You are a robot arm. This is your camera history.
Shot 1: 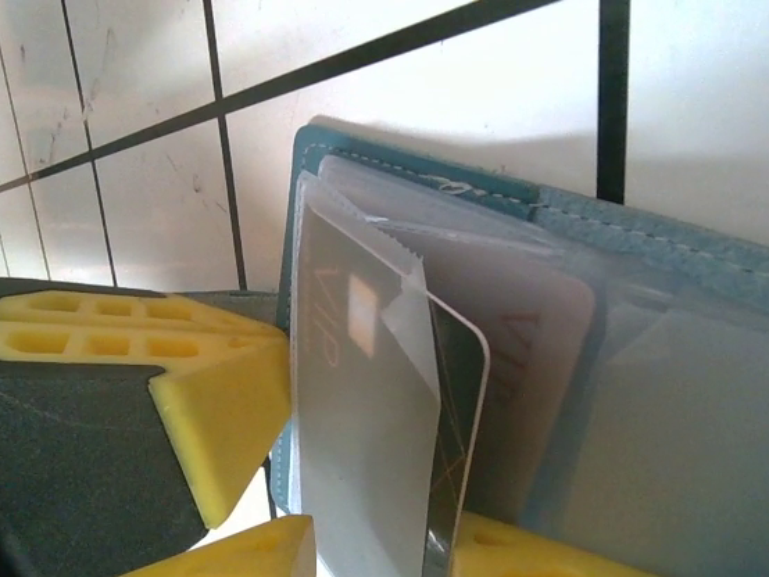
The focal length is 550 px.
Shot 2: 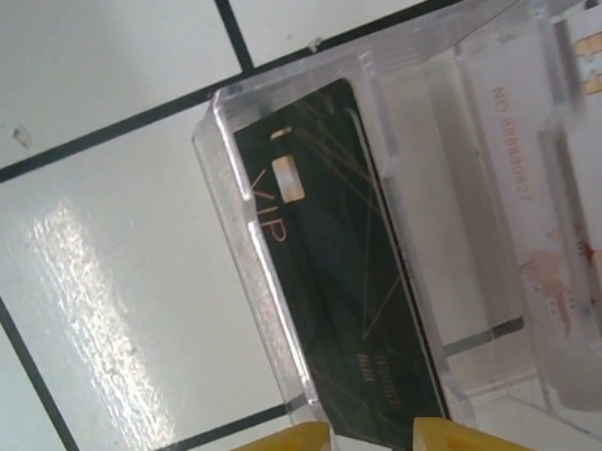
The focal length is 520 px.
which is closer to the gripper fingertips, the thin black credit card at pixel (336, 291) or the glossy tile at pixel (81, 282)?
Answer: the thin black credit card
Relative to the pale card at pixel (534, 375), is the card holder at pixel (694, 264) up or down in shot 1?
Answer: up
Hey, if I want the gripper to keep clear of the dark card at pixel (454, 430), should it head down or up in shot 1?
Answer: down
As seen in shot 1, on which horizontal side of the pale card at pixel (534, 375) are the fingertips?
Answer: left
